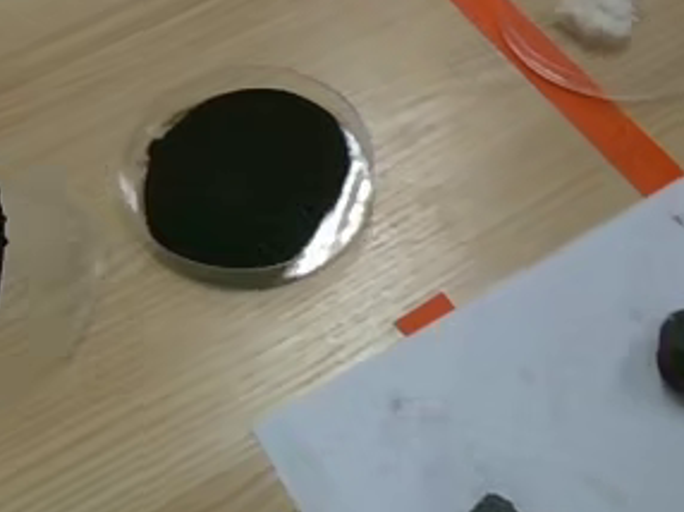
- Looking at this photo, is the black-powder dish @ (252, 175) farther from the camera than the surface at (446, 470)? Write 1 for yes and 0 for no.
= 1
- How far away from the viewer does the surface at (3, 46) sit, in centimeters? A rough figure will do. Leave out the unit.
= 37
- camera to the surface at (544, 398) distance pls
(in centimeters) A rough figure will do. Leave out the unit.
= 29
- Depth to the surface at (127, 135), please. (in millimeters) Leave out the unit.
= 348
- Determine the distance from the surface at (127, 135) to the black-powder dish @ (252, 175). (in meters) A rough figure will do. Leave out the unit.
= 0.05
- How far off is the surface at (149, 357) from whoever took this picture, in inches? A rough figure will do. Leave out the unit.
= 12
